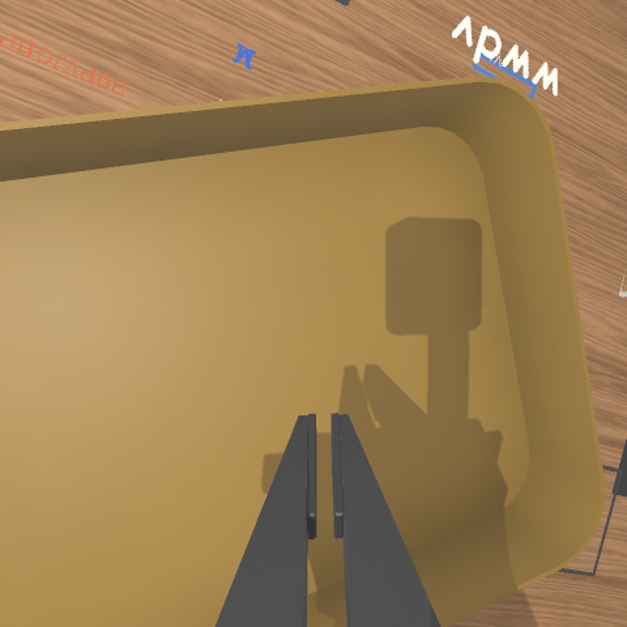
Ignoring sideways offset, the tray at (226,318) is ahead of the fingertips along the approach axis by 6.9 cm.
For the fingertips to be even with pixel (176,470), the arm must advance 3.0 cm.
Depth-wise, along the approach, pixel (374,35) lies in front of the fingers by 15.8 cm.
